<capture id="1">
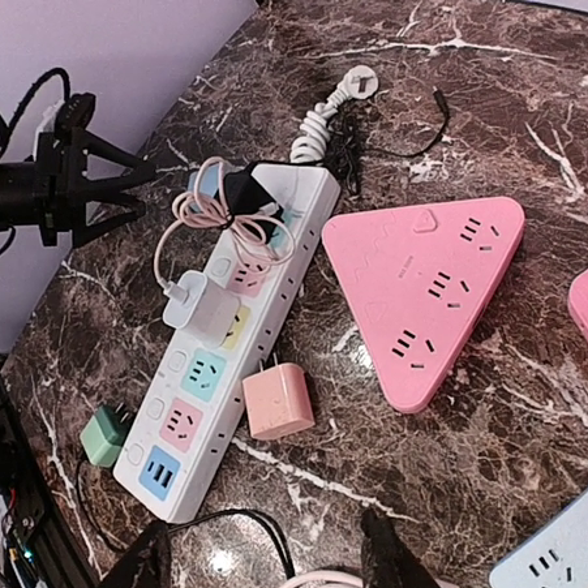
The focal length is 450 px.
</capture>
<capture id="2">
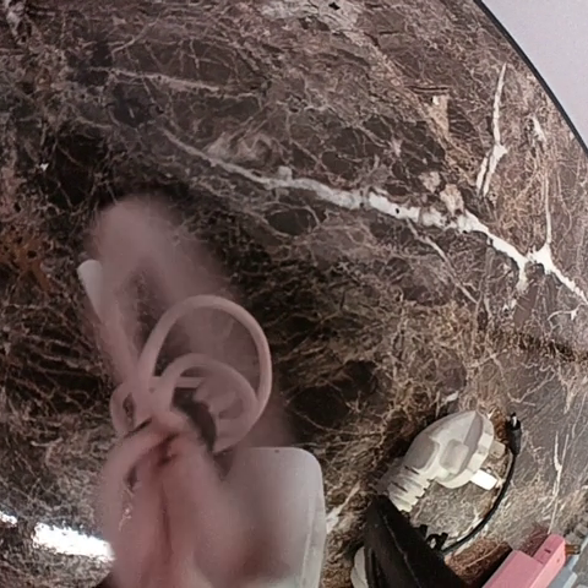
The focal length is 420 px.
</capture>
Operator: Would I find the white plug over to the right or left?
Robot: right
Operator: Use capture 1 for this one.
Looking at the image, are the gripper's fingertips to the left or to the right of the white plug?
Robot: right
